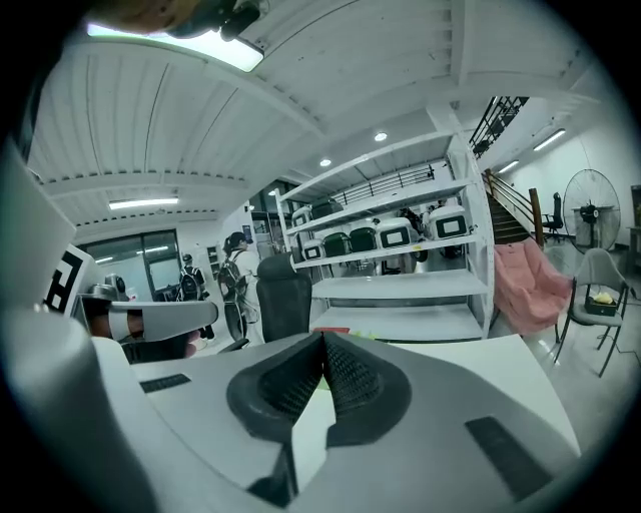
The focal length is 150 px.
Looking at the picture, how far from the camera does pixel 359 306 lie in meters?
2.186

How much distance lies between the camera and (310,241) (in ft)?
6.168

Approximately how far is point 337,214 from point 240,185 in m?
2.418

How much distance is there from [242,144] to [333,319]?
286.8 cm

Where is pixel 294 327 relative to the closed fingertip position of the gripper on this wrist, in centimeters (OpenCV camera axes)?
(-17.2, 39.6, 80.3)

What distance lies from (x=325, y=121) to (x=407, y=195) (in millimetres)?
1802

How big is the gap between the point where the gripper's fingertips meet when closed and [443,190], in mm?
1390

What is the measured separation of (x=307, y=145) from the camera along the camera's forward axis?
207.5 centimetres

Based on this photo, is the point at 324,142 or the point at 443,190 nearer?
the point at 443,190

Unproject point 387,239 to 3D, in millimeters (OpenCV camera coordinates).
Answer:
(548, -146, 1228)

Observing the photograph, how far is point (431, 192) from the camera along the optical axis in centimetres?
97.7

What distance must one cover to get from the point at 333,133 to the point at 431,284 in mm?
2325

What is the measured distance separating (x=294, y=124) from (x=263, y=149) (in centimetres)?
67.3

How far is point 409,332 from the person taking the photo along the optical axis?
1327mm

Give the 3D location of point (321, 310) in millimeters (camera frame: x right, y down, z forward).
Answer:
(-29, 832, 2292)

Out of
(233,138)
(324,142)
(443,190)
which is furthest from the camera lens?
(324,142)

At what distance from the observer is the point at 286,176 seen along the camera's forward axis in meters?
6.315

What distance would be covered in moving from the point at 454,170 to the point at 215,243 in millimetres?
5007

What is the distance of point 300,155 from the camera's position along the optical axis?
2214mm

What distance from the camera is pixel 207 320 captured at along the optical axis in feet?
0.381

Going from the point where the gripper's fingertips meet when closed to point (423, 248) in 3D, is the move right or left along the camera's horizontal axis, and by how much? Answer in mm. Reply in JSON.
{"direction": "right", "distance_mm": 800}

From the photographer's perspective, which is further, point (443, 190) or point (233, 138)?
point (233, 138)

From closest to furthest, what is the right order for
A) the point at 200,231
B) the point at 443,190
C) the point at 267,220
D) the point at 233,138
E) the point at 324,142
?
1. the point at 443,190
2. the point at 233,138
3. the point at 324,142
4. the point at 200,231
5. the point at 267,220

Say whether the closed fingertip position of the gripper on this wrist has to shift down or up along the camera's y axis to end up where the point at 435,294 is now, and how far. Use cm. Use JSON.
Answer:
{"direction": "down", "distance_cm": 25.7}

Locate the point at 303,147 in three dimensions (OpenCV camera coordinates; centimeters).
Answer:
(-30.4, -176.1, 211.7)

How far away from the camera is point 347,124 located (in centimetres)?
172.8

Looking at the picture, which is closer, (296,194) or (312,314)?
(296,194)
